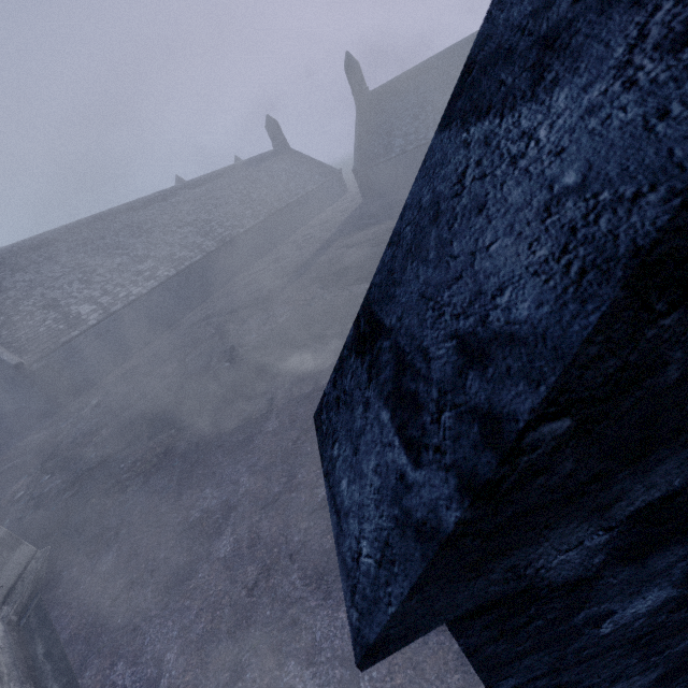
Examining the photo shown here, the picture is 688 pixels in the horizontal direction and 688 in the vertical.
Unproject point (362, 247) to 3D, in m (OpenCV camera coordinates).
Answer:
(1.18, -6.03, 21.55)

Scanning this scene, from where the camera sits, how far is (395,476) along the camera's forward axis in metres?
0.61

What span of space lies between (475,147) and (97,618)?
983 centimetres

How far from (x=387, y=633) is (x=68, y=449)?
18260 mm

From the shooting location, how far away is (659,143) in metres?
0.34

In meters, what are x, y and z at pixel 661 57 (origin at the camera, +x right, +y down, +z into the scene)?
(0.33, -0.30, 0.36)

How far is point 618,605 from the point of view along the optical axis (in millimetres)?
771

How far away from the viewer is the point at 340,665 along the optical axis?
4.58 metres

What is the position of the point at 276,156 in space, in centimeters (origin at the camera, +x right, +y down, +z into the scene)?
(-907, -2532, 4644)

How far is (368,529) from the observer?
2.12 feet

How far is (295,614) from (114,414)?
1387 centimetres

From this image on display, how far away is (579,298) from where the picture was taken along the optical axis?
374mm

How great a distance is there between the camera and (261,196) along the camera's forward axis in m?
38.0

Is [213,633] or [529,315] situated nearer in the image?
[529,315]

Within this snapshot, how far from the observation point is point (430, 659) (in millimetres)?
4262

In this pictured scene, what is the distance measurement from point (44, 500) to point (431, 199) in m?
15.8

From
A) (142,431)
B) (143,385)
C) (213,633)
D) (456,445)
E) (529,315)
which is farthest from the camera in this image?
(143,385)

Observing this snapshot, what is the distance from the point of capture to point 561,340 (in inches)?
15.0

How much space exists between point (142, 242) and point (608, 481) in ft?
107

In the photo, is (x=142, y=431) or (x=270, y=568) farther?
(x=142, y=431)

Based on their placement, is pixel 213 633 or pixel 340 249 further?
pixel 340 249

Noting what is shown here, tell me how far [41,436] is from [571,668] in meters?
22.5

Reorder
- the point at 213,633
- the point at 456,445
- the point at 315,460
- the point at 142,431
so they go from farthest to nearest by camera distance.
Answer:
the point at 142,431, the point at 315,460, the point at 213,633, the point at 456,445
